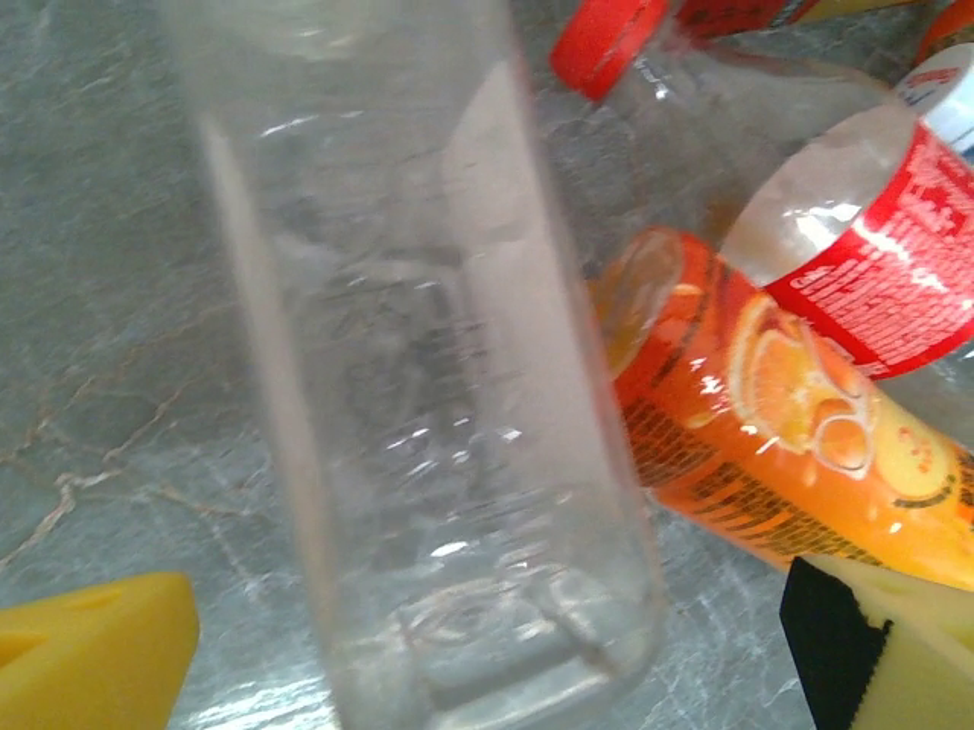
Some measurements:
### After turning the picture upside down, would the red label at (883, 259) end up nearer the bottom edge than the orange bottle at (761, 441)?
yes

### Suppose two copies of the red label at (883, 259) slid sideways at the same speed in opposite directions. Which way, right or left, is the one that exits the photo first going?
right

### Which of the gripper's sides, left or right, faces the red label at (883, 259) from the wrist camera's view?
right

